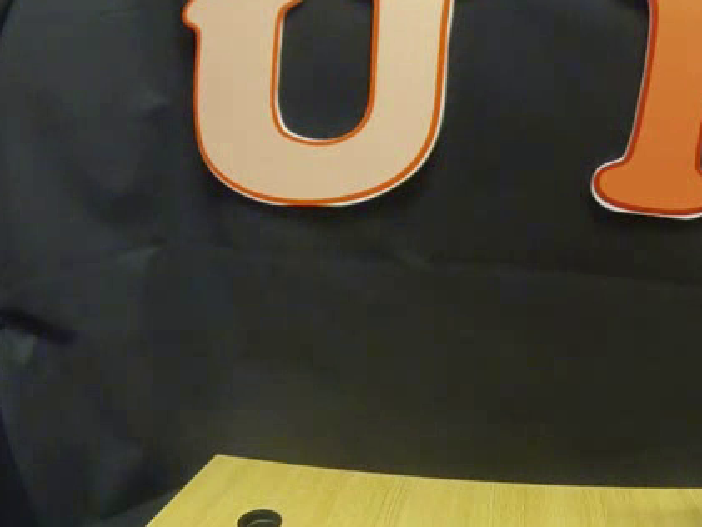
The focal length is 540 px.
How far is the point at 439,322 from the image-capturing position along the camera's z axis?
522mm

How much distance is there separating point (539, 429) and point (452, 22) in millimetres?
485

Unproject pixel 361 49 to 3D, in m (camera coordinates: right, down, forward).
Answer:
(-0.007, -0.232, 0.476)

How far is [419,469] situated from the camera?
23.11 inches

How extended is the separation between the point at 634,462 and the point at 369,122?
51.0 centimetres

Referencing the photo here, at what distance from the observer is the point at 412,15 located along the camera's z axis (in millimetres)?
453

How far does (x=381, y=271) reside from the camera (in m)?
0.524

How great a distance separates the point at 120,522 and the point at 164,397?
20.1cm

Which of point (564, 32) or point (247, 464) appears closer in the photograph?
point (564, 32)

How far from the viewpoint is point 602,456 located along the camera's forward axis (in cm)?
51.4

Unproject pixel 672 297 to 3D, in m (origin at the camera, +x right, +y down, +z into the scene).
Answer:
(0.309, 0.027, 0.450)

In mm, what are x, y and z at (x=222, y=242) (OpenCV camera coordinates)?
(-138, -30, 562)

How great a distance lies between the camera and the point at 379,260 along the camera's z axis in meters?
0.523

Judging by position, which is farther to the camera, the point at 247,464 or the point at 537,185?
the point at 247,464

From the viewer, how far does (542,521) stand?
1.603 feet

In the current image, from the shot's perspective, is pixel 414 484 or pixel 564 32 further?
pixel 414 484

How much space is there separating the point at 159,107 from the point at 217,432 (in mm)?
440

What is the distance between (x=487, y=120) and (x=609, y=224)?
0.157 meters

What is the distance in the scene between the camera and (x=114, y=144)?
0.560 meters

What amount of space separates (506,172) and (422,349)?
21.7 centimetres

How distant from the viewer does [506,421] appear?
1.751 ft
